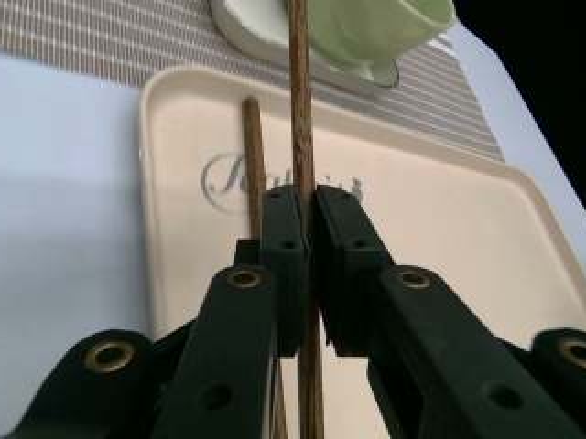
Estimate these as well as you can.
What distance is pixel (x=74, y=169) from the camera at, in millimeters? About 139 millimeters
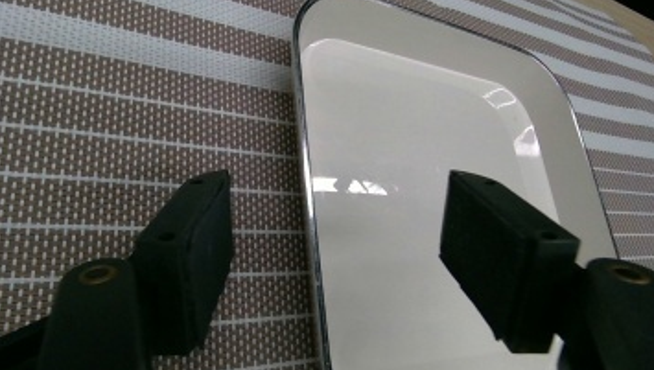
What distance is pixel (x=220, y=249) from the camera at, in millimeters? About 86 millimeters
